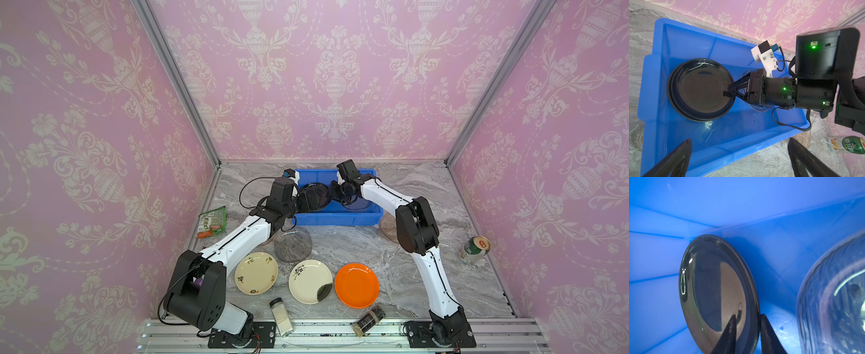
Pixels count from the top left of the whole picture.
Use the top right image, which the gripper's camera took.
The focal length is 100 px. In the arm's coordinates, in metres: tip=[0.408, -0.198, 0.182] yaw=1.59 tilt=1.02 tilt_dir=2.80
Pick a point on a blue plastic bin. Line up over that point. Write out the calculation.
Blue plastic bin: pixel (649, 94)
Spot straight below the gripper: (701, 141)
Error right in the picture ≈ -0.094 m
Error up in the picture ≈ 0.054 m
Picture right, in the arm's axes = (cos(yaw), sin(yaw)) = (cos(1.59), sin(1.59)) = (-0.019, 1.000)
Picture up, in the arm's axes = (-sin(yaw), cos(yaw)) = (-1.000, -0.019)
Move = error right * picture right + error up * picture up = -0.094 * (-0.019, 1.000) + 0.054 * (-1.000, -0.019) = (-0.052, -0.095) m
Target = tip + move = (0.408, -0.198) + (-0.052, -0.095) = (0.356, -0.293) m
Length of the move = sqrt((-0.052)^2 + (-0.095)^2) = 0.108 m
Lined up already (within 0.02 m)? 0.108 >= 0.02, so no
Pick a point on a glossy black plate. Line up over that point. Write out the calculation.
Glossy black plate: pixel (699, 90)
Spot straight below the gripper: (701, 141)
Error right in the picture ≈ -0.027 m
Error up in the picture ≈ 0.102 m
Picture right, in the arm's axes = (cos(yaw), sin(yaw)) = (cos(1.59), sin(1.59)) = (-0.019, 1.000)
Picture up, in the arm's axes = (-sin(yaw), cos(yaw)) = (-1.000, -0.019)
Move = error right * picture right + error up * picture up = -0.027 * (-0.019, 1.000) + 0.102 * (-1.000, -0.019) = (-0.101, -0.029) m
Target = tip + move = (0.408, -0.198) + (-0.101, -0.029) = (0.307, -0.227) m
Length of the move = sqrt((-0.101)^2 + (-0.029)^2) = 0.105 m
Lined up already (within 0.02 m)? 0.105 >= 0.02, so no
